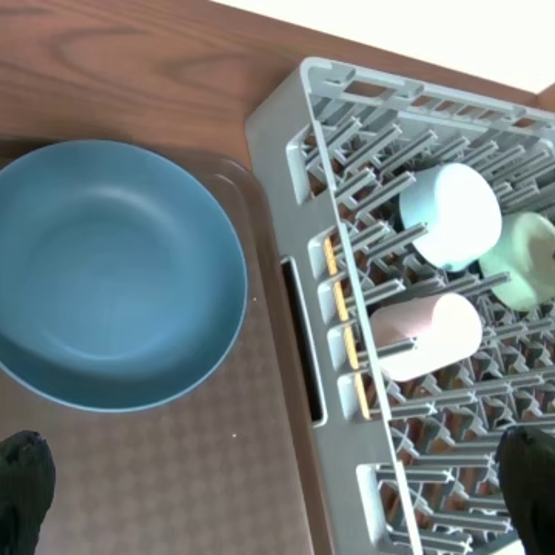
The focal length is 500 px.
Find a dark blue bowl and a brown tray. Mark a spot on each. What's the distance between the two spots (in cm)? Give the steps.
Dark blue bowl: at (102, 276), depth ≈ 39.6 cm
Brown tray: at (187, 477), depth ≈ 38.4 cm
Gap across the image ≈ 16.9 cm
Depth gap = 39.6 - 38.4 = 1.2 cm
Total distance = √(gap across the image² + depth gap²) = √(16.9² + 1.2²) = 16.9 cm
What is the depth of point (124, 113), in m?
0.458
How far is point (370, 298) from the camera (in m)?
0.464
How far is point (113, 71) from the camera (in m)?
0.466
